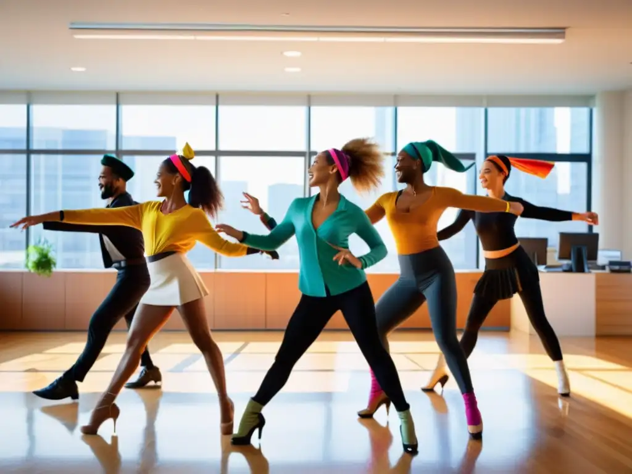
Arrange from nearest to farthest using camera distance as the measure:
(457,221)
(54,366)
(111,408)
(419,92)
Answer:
(111,408) < (457,221) < (54,366) < (419,92)

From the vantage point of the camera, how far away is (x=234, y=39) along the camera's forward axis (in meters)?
6.95

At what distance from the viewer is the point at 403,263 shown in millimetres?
4277

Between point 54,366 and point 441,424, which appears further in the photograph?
point 54,366

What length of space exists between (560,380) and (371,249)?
229 centimetres

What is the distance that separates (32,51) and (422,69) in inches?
159

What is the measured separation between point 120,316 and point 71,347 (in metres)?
3.14

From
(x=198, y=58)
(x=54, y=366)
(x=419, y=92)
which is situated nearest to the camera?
(x=54, y=366)

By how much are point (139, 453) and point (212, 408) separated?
108cm

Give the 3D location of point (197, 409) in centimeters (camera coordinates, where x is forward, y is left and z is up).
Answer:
(476, 74, -107)

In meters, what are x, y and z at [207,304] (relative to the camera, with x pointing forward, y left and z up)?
(9.11, 1.29, -0.80)

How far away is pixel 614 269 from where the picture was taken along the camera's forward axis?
8.55m

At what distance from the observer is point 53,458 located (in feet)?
11.9

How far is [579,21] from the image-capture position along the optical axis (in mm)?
6402

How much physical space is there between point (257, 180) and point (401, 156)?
578 cm

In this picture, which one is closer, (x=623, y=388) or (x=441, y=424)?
(x=441, y=424)

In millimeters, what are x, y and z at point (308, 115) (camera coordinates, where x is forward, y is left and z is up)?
(9906, 100, 1574)

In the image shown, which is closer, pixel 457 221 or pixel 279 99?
pixel 457 221

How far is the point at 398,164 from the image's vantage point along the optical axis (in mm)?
4270

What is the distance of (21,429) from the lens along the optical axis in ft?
13.8

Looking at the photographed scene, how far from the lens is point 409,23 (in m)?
6.54

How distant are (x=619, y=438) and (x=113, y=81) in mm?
7086

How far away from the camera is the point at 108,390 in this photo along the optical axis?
4.05 meters
